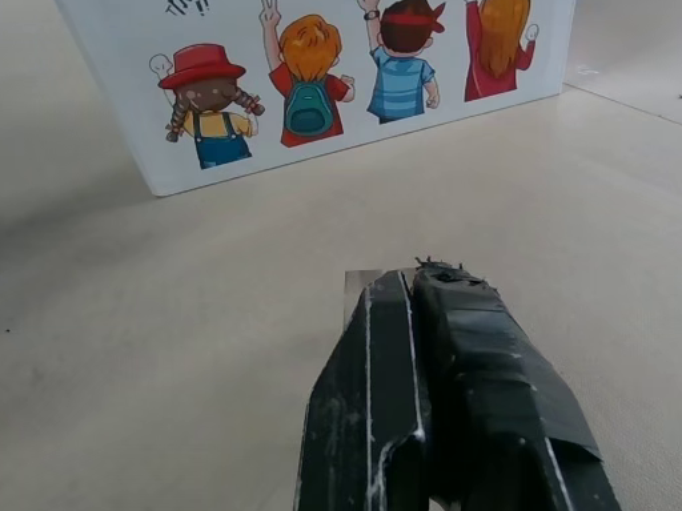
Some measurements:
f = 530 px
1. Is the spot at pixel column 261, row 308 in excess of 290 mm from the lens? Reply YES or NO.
NO.
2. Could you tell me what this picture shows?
A dark, tape-covered gripper points across a pale surface toward a white panel decorated with cartoon children seen from behind.
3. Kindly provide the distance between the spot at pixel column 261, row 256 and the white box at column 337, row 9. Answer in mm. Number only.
85
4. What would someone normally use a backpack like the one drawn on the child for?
Carrying books and belongings
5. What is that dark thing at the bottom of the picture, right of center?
The robot's gripper jaws
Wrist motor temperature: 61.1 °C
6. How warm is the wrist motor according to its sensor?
61.1 °C
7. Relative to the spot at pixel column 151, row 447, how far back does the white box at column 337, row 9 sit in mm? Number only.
43
